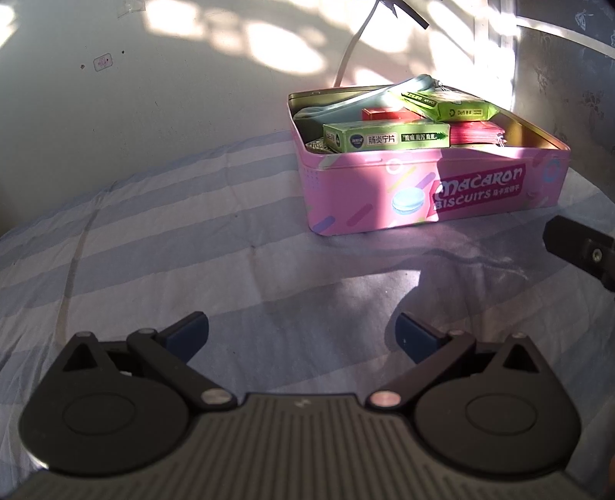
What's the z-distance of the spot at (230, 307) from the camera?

18.7 centimetres.

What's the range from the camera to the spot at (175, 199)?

31.2 centimetres.

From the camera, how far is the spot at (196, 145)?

43.4 centimetres.

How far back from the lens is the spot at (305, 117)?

34.0 centimetres.

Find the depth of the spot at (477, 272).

18.0 centimetres.

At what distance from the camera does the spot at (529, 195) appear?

20.8 centimetres.

